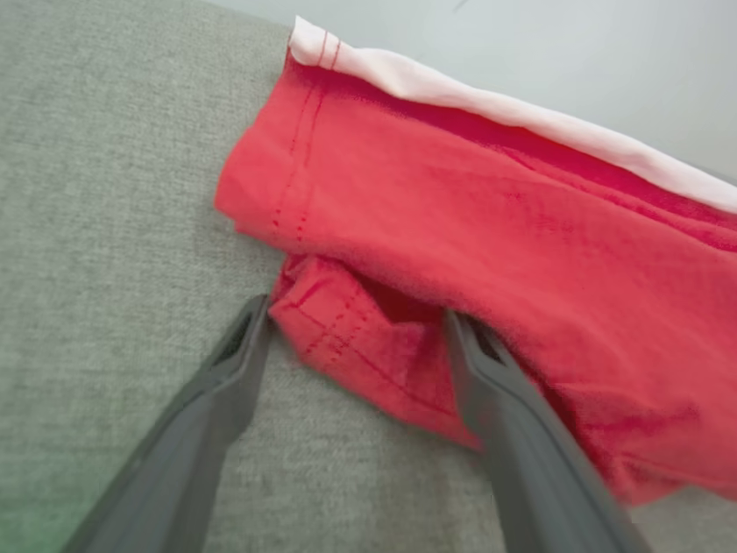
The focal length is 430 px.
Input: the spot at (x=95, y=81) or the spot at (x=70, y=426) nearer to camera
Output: The spot at (x=70, y=426).
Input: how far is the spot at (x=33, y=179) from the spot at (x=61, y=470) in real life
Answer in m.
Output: 0.059 meters.
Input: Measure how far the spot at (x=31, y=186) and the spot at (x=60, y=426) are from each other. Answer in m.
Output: 0.051 meters.
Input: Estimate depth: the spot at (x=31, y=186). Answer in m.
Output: 0.083 meters.
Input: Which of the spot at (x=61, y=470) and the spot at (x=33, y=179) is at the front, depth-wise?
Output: The spot at (x=61, y=470).
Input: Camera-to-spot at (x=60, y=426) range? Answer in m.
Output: 0.065 meters.
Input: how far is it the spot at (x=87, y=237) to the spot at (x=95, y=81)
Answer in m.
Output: 0.052 meters.
